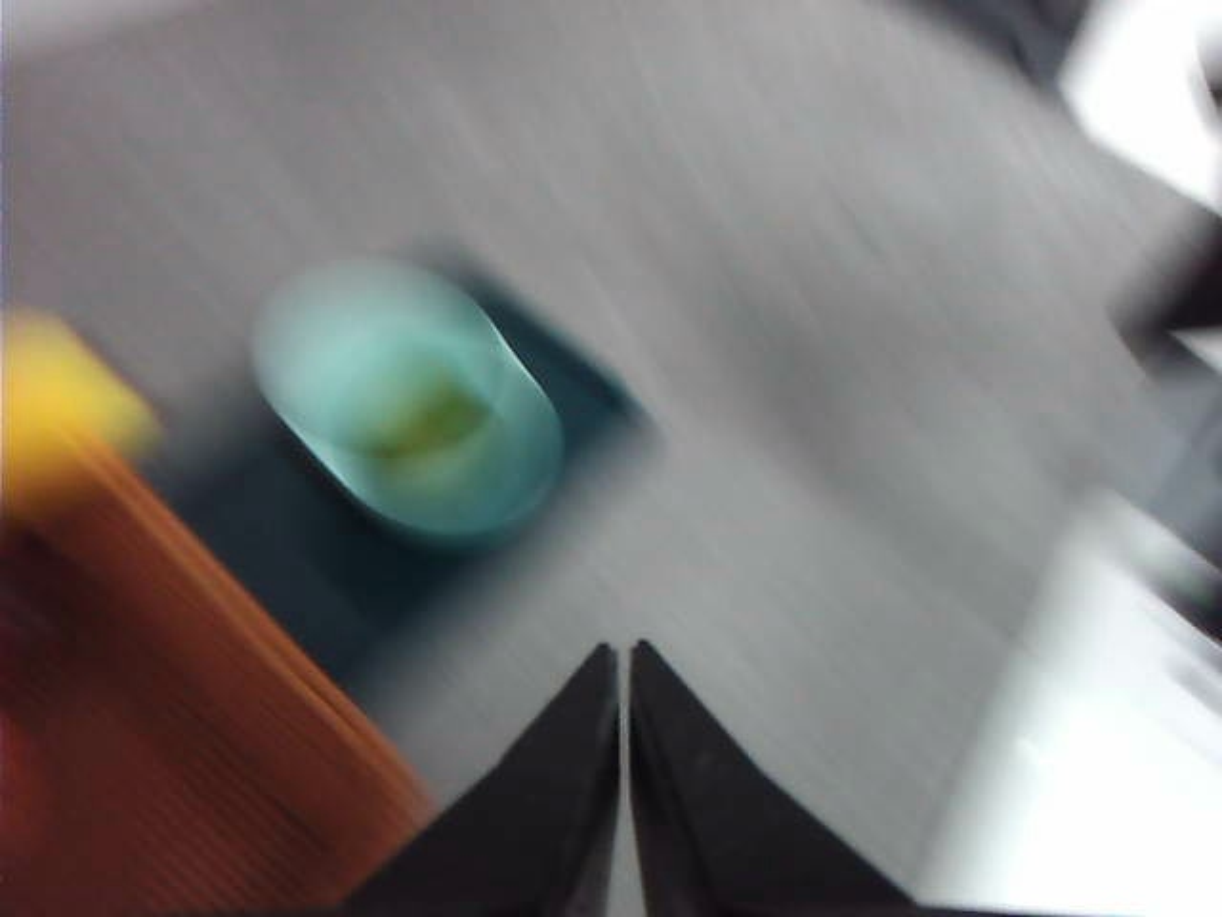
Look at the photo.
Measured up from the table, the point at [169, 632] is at 2.6 cm.
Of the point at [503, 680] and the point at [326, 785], the point at [326, 785] is higher.
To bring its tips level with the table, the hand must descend 28.9 cm.
